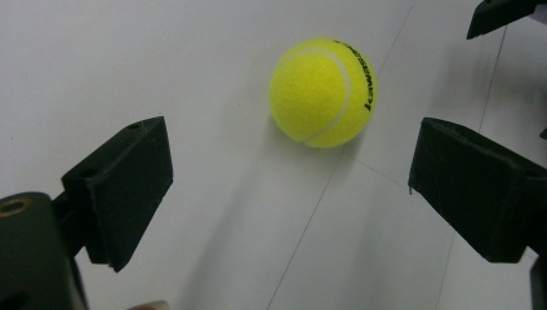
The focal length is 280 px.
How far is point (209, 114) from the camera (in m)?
0.199
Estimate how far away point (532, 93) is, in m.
0.255
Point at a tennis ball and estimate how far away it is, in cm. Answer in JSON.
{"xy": [324, 87], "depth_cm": 14.7}
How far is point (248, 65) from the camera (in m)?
0.222
